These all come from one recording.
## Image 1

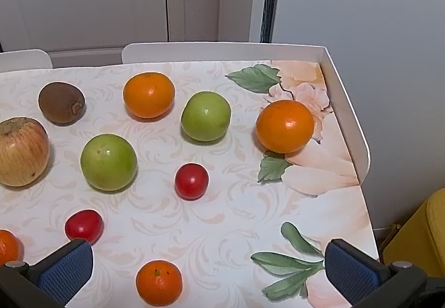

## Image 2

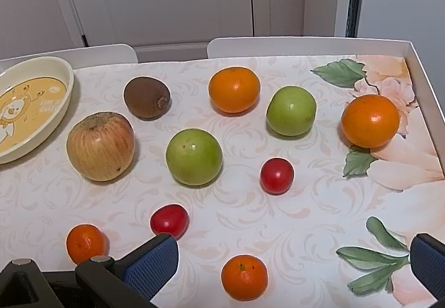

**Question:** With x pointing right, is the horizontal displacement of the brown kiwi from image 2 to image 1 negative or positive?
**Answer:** Negative

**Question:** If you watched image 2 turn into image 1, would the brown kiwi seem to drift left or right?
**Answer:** Left

